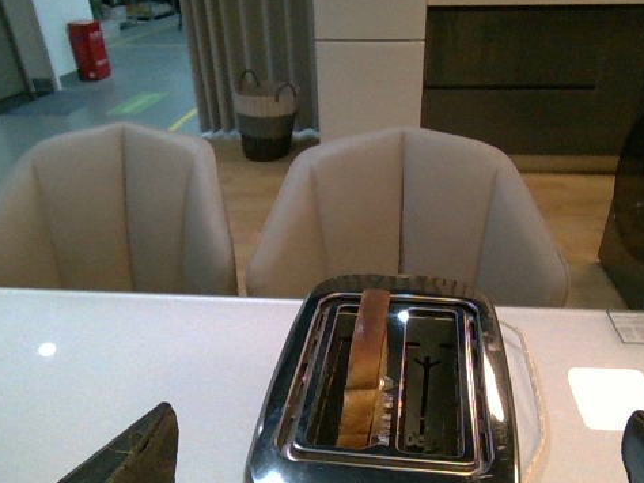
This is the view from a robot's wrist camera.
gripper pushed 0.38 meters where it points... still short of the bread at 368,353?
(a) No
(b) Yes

a

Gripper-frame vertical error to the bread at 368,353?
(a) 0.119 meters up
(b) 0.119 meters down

b

